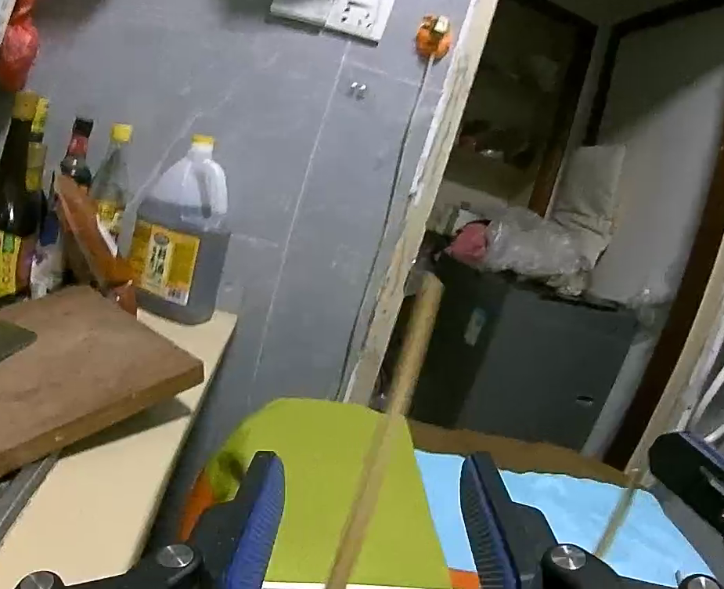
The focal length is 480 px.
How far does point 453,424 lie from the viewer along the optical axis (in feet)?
4.149

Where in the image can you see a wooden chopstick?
(351, 540)

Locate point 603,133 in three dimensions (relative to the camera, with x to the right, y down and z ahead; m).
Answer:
(0.976, -0.680, 1.717)

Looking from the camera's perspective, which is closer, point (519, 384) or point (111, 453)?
point (111, 453)

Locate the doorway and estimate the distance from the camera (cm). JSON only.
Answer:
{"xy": [600, 164], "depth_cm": 159.2}

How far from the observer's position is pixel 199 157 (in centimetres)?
60.9

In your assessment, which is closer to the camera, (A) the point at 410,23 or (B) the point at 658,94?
(A) the point at 410,23

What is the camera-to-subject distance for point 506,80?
1934 mm

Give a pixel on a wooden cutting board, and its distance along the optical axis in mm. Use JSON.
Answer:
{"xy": [52, 383], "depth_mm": 333}

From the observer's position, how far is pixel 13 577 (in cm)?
18.4

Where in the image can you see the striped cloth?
[600,517]

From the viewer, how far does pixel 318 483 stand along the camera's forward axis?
1.230ft

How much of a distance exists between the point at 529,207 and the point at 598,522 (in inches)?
70.97

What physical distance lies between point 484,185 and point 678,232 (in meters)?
0.985

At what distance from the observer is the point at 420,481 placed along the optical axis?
409 millimetres

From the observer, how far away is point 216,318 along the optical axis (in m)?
0.694

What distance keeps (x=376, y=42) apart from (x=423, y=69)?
0.082 metres

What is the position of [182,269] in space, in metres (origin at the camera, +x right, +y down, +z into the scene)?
(-0.238, -0.037, 0.608)

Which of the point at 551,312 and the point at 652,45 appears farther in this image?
the point at 652,45

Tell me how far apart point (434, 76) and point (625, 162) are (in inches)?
47.69

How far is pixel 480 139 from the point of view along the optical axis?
1993 mm
